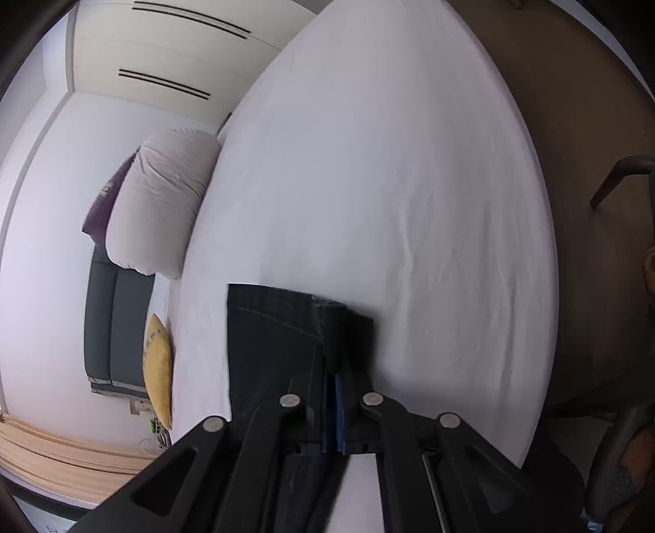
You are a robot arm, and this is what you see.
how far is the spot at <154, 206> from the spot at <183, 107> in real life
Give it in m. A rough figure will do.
1.80 meters.
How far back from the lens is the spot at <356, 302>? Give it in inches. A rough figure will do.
6 inches.
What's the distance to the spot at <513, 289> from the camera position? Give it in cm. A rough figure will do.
8 centimeters.
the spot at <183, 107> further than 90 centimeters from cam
Yes.
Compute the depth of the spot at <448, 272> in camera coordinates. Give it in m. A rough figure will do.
0.11 meters.
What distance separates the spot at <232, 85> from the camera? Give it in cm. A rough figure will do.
165 centimeters.
